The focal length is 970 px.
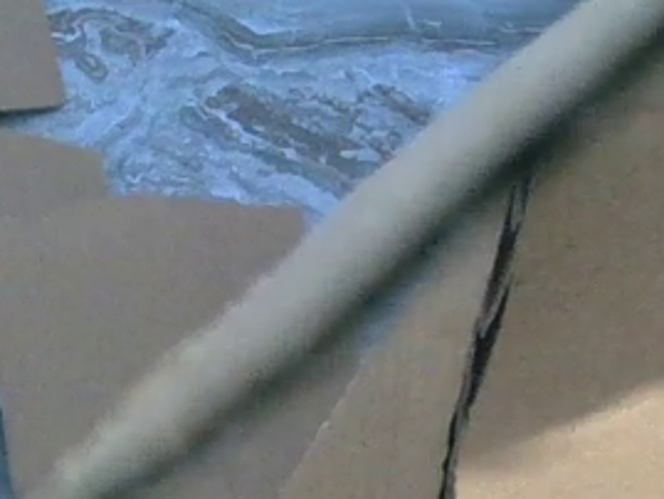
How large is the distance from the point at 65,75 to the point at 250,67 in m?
0.075

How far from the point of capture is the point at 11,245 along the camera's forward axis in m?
0.310

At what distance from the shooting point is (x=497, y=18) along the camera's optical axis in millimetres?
483

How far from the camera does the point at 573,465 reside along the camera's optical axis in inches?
6.83

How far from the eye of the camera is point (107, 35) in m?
0.403

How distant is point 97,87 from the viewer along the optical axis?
0.377 meters

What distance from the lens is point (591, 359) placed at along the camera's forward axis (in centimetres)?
13.8

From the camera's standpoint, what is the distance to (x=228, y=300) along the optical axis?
0.315 meters

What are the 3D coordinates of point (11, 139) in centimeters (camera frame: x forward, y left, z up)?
(34.6, 11.2, 3.8)

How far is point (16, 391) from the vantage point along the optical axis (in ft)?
0.880

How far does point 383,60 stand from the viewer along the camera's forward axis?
433mm

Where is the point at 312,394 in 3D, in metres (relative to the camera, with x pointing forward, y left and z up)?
(0.290, 0.006, -0.043)

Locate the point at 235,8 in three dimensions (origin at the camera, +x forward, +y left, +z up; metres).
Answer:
(0.437, 0.042, 0.107)

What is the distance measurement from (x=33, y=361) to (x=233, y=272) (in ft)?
0.243
